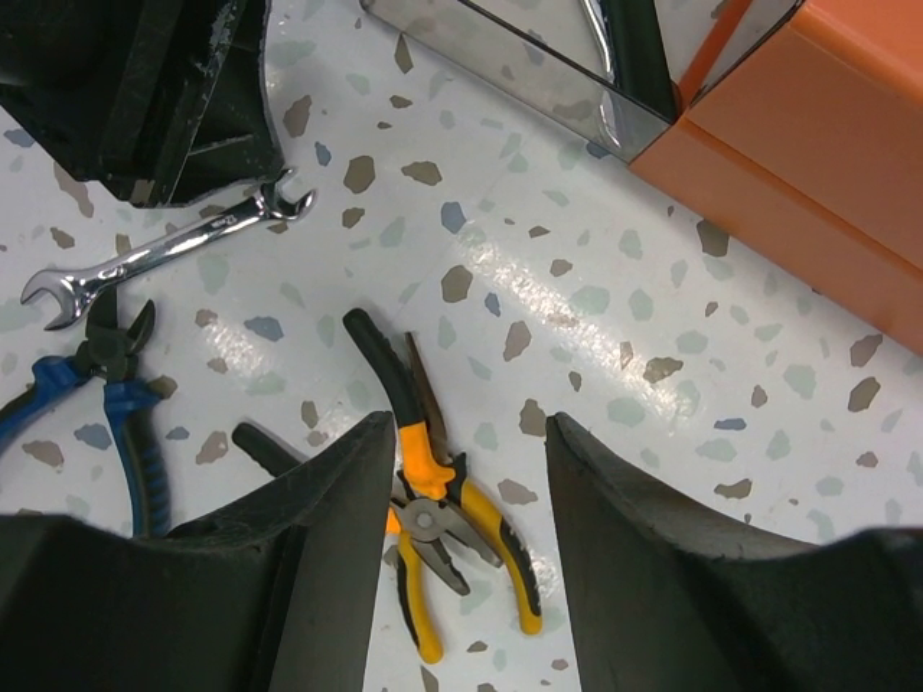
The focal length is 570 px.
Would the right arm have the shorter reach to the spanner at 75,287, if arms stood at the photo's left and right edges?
No.
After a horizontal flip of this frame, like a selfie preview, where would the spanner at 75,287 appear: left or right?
Right.
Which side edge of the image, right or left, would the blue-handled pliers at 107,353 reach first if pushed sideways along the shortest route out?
Left.
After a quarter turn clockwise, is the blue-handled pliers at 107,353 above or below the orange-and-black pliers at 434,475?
Above.
